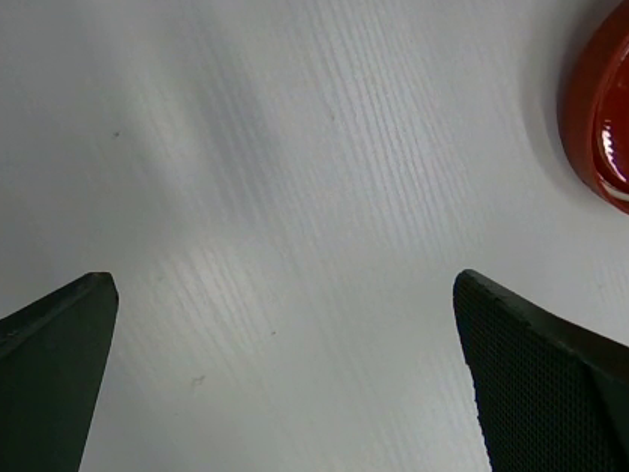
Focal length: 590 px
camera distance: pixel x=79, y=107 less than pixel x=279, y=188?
Yep.
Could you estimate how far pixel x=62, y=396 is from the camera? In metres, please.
0.114
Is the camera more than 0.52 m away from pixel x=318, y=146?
Nope.
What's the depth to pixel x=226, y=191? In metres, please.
0.232
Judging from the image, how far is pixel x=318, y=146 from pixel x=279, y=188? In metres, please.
0.024
